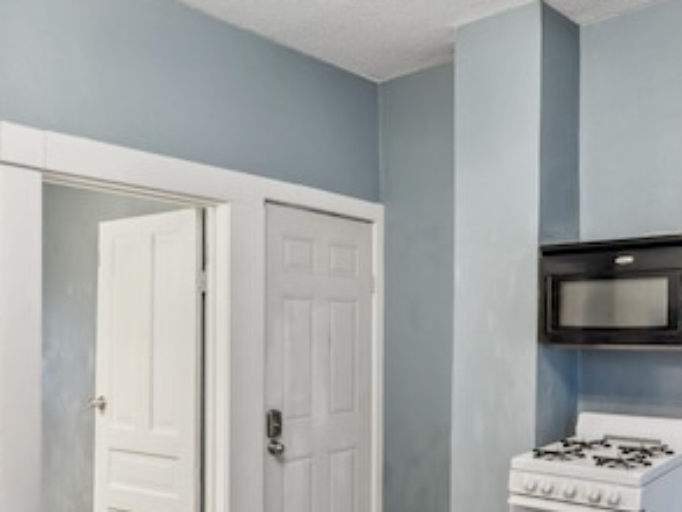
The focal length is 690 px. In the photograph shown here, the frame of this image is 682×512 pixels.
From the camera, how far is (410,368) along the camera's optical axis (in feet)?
12.5

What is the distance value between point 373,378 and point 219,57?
1.81m

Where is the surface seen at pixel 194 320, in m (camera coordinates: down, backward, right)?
(0.31, -3.29, -0.65)

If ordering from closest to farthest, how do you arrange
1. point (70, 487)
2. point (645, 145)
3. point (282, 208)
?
point (645, 145) → point (282, 208) → point (70, 487)

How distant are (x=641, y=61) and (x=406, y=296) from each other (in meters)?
1.68

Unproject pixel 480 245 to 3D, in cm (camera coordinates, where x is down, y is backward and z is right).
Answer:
(-4, -319, 66)

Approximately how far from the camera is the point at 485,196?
320 cm

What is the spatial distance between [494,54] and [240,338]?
1744 millimetres

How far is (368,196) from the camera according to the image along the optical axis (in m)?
3.99

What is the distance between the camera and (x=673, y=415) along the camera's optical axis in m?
2.73

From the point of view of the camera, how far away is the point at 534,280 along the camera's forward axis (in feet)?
9.69

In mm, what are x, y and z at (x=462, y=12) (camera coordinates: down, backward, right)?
(-1089, -3256, 574)

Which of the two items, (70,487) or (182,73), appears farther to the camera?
(70,487)

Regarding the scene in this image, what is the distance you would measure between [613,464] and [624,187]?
1320mm

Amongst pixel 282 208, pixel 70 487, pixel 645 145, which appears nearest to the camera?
pixel 645 145

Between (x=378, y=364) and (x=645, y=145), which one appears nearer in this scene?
(x=645, y=145)

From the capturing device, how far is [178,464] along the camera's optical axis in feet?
10.7

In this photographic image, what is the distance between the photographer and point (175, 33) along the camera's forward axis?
10.6 ft

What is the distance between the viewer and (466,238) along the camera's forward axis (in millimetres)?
3261

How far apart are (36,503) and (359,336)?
182cm

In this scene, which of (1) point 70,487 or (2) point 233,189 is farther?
(1) point 70,487

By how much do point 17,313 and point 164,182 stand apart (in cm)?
77

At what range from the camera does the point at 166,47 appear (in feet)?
10.5
